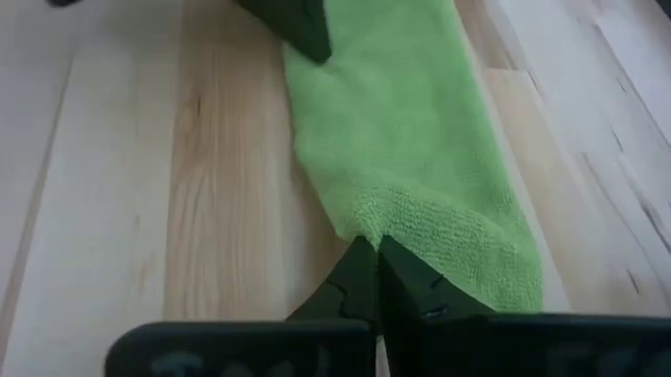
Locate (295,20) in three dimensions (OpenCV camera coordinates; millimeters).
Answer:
(-20, -81, 162)

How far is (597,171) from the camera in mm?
200

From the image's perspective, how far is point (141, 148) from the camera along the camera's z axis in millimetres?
141

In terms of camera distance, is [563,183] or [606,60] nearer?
[563,183]

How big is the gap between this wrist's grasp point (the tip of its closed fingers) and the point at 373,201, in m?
0.030

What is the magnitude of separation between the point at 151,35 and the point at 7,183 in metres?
0.090

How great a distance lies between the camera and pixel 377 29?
0.195 metres

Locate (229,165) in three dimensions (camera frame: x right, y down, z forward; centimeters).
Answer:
(-4.7, -1.0, 14.7)

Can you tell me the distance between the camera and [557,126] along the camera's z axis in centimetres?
20.8

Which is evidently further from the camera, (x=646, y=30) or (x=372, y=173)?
(x=646, y=30)

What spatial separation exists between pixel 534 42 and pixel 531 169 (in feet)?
0.366

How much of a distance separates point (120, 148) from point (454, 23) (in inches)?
7.68

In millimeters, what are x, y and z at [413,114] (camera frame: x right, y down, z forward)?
(39, -38, 173)

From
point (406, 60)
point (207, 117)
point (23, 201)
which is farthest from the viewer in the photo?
point (406, 60)

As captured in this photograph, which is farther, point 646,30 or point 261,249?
point 646,30

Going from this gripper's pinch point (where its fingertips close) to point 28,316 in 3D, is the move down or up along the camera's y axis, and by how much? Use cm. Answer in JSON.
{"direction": "down", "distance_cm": 2.2}

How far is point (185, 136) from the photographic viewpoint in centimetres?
14.8

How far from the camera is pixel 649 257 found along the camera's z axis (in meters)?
0.181

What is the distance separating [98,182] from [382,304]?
0.386 feet

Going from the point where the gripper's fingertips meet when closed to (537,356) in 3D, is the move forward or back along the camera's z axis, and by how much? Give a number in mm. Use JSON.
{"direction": "back", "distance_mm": 73}

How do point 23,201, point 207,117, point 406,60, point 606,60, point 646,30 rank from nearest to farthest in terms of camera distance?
point 23,201, point 207,117, point 406,60, point 606,60, point 646,30

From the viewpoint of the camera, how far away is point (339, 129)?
6.27 inches

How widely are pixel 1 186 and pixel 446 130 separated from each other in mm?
186

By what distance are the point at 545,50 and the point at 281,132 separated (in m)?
0.204

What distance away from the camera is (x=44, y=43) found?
0.495 ft

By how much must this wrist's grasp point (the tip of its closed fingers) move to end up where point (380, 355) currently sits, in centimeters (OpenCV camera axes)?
(0.6, 4.4, 1.9)

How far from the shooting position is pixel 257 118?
0.160 meters
